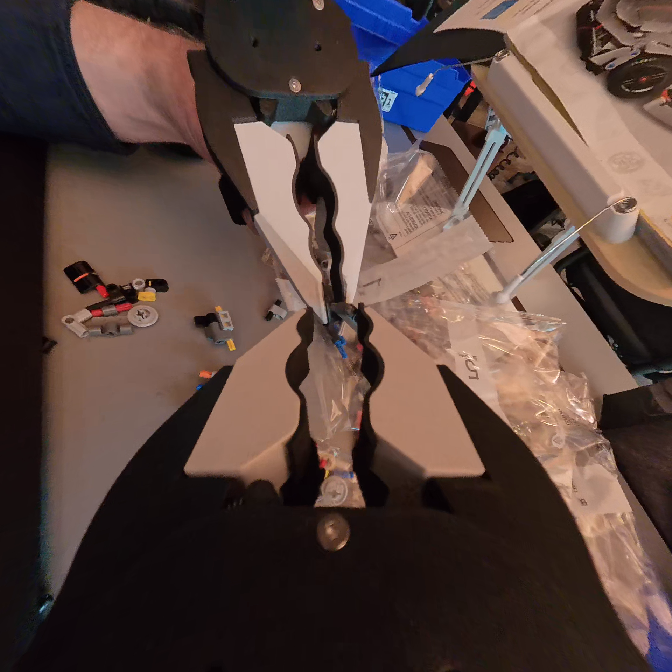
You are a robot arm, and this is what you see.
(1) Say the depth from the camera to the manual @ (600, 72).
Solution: 21.4 cm
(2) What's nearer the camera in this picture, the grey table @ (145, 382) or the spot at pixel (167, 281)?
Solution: the grey table @ (145, 382)
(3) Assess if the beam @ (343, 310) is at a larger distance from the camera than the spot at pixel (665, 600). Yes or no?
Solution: no
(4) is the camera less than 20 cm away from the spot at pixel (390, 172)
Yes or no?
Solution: no
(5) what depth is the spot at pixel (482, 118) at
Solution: 219.0 cm
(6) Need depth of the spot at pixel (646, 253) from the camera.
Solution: 19.0 cm
